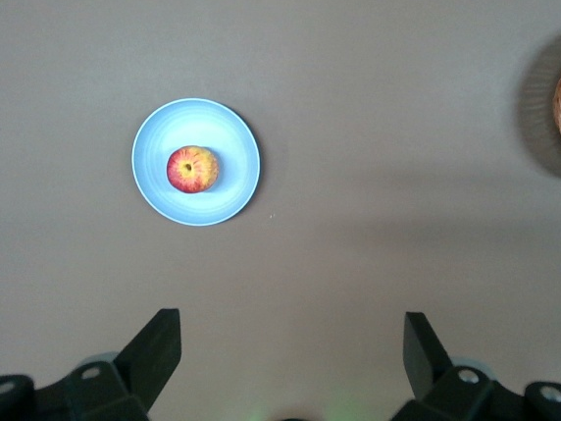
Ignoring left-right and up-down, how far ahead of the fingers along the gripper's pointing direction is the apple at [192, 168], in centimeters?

39.6 centimeters

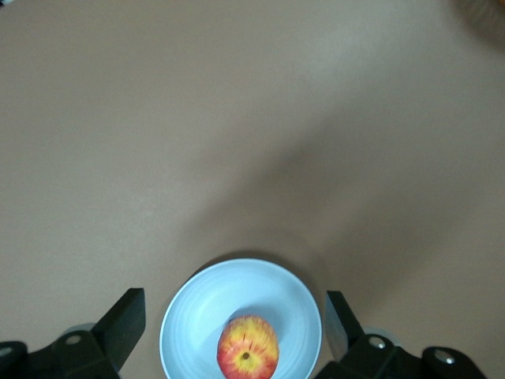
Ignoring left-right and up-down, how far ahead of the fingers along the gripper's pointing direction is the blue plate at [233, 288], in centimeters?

21.8 centimeters

